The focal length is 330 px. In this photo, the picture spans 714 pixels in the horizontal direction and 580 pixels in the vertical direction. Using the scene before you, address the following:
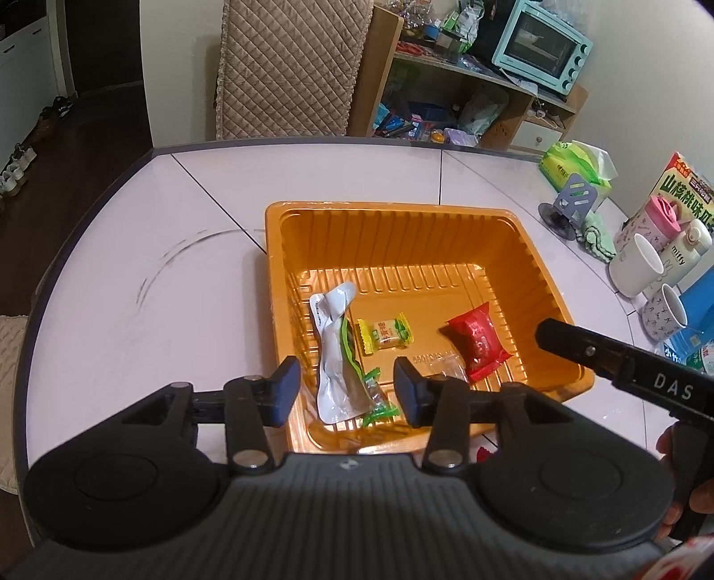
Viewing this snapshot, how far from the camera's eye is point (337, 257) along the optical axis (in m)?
0.33

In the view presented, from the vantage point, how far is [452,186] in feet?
1.56

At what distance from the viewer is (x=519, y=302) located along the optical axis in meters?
0.33

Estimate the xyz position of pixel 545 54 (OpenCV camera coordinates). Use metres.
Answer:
(0.750, -0.873, 0.878)

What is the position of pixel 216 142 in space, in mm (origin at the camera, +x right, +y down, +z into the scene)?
(-195, -204, 428)

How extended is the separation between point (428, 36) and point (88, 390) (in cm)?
125.0

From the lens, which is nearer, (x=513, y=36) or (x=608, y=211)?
(x=608, y=211)

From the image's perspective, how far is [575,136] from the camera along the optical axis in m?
1.07

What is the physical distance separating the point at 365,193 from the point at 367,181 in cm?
2.7

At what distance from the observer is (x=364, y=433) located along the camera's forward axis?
23.3cm

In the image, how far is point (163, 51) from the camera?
823mm

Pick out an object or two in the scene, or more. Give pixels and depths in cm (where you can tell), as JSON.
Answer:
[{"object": "orange tray", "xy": [401, 219], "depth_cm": 31.1}, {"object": "clear wrapper", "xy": [441, 365]}, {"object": "grey phone stand", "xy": [570, 203], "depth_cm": 44.4}, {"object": "green tissue pack", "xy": [575, 162], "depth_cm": 52.0}, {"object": "white-and-green packet", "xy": [335, 357], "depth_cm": 25.5}, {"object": "red packet", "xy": [475, 341], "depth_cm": 28.5}]

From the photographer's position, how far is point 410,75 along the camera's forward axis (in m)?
1.17

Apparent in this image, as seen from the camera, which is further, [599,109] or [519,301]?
[599,109]

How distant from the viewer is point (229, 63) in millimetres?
767

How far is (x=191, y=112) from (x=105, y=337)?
117.0cm

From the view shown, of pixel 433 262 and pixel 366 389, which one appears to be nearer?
pixel 366 389

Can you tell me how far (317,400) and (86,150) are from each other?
225.2cm
